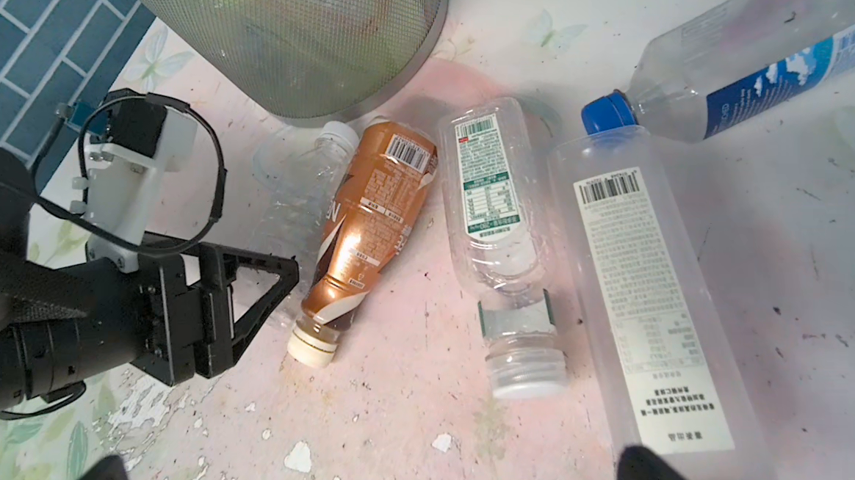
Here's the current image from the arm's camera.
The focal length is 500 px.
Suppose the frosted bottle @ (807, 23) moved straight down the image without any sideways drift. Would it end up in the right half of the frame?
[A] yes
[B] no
A

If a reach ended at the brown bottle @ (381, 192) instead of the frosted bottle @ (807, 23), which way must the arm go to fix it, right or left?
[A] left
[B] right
B

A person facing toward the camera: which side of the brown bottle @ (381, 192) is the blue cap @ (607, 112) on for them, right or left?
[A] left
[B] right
A

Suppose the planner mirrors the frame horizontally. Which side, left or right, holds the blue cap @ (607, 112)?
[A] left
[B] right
A

